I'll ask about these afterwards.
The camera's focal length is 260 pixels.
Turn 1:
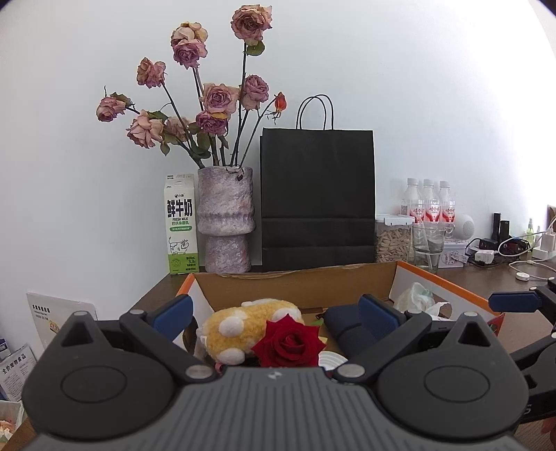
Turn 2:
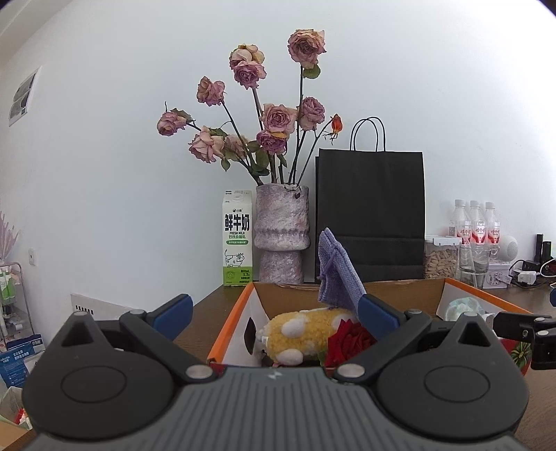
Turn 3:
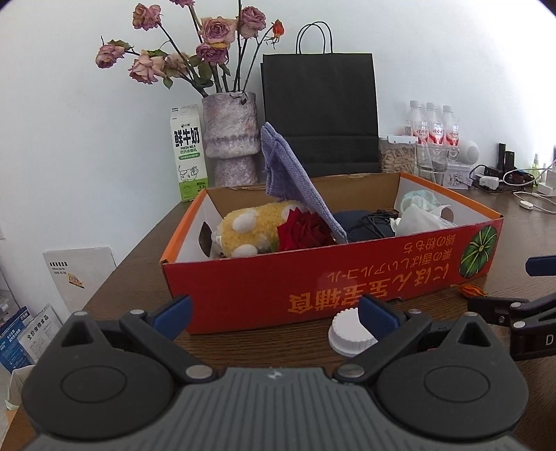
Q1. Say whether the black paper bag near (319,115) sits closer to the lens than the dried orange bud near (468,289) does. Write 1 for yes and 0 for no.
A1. 0

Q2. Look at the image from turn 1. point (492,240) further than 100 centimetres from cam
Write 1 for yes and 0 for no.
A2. 0

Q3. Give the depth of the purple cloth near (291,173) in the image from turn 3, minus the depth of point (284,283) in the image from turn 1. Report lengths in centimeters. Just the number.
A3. -14

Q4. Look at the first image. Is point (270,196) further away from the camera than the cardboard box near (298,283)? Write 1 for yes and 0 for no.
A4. 1

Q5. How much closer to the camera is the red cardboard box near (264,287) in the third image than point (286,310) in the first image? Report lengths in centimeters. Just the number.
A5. 5

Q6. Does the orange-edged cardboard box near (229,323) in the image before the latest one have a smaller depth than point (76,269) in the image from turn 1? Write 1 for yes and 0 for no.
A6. 1

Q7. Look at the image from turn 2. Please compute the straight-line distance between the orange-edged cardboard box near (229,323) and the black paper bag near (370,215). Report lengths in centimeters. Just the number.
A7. 43

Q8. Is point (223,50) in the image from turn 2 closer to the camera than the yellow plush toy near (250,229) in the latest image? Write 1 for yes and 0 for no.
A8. 0

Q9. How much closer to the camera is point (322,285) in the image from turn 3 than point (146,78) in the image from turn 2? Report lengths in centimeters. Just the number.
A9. 55

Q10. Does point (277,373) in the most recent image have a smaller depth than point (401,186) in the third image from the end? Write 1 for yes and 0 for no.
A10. 1

